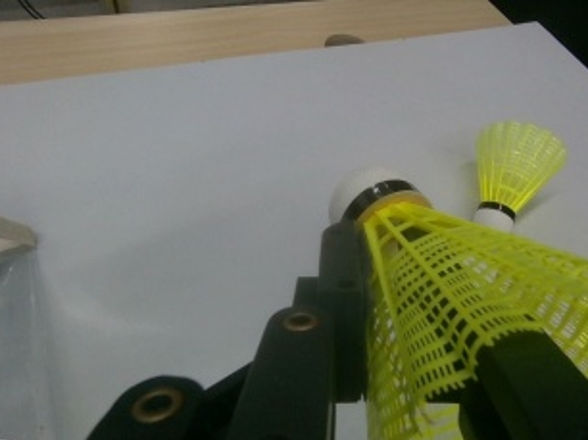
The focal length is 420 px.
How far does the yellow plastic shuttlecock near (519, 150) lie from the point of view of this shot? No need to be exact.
28 cm.
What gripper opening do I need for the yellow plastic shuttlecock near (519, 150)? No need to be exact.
5 cm.
